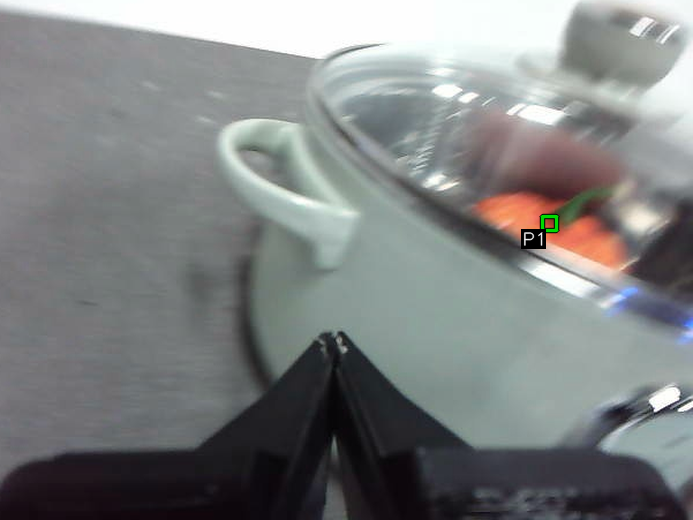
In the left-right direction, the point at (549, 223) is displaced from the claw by 10.5 centimetres to the right.
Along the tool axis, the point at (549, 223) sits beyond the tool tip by 12.7 centimetres.
